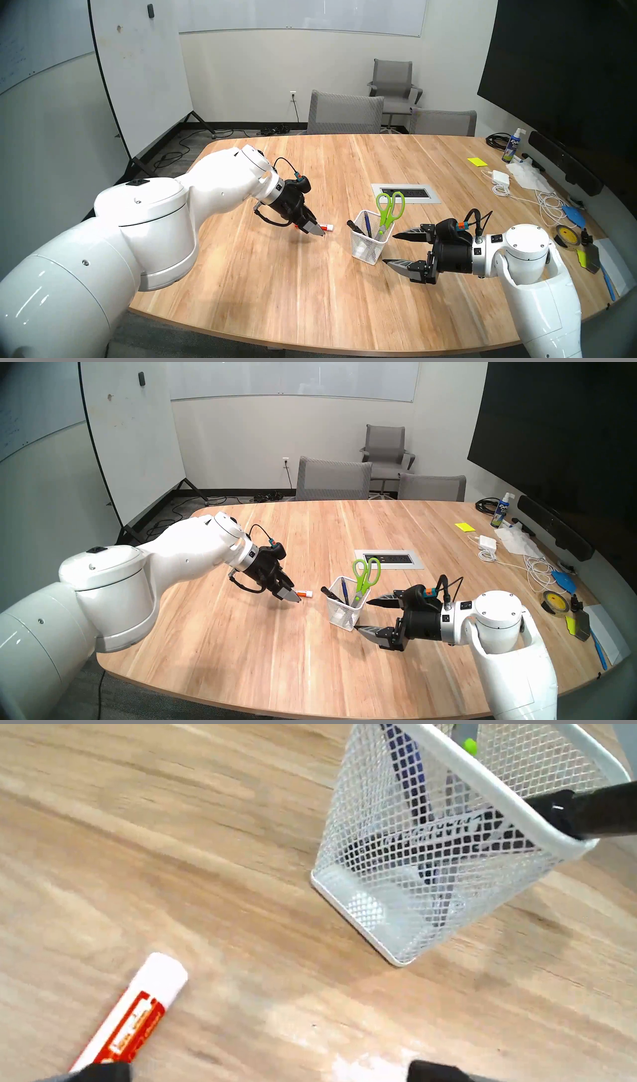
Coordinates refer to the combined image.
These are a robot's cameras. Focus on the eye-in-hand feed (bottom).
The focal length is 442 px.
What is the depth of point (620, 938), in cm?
28.8
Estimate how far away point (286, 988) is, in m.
0.200
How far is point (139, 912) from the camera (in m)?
0.199
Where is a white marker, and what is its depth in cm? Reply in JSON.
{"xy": [135, 1020], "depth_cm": 15.7}
